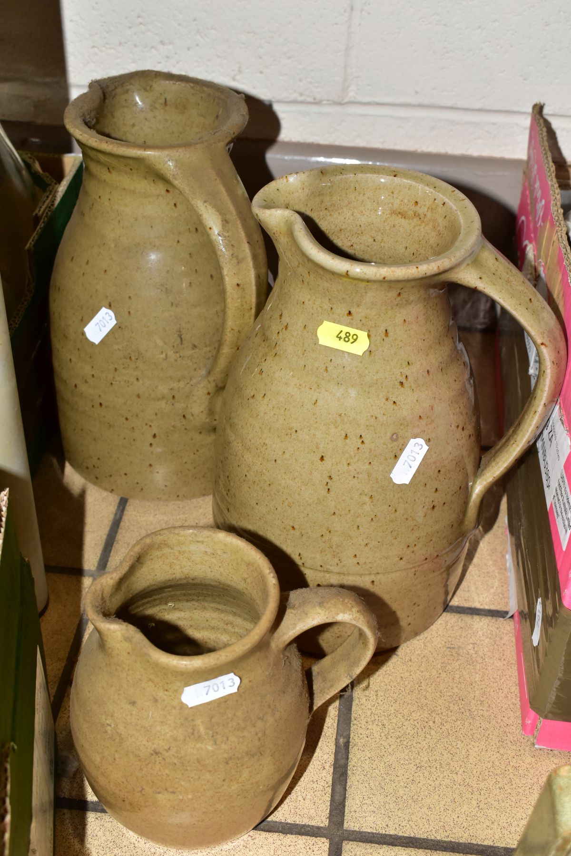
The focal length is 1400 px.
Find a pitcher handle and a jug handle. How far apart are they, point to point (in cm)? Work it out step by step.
Pitcher handle: pixel (226, 242), depth ≈ 95.5 cm
Jug handle: pixel (549, 362), depth ≈ 89.1 cm
Gap in the image plane ≈ 22.5 cm
Depth gap = 95.5 - 89.1 = 6.4 cm
Total distance = sqrt(gap in the image plane^2 + depth gap^2) = sqrt(22.5^2 + 6.4^2) = 23.4 cm
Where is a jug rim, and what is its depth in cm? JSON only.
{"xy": [371, 268], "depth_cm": 83.9}
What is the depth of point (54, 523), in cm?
112.2
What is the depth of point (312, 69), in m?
1.203
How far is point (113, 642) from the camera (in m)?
0.807
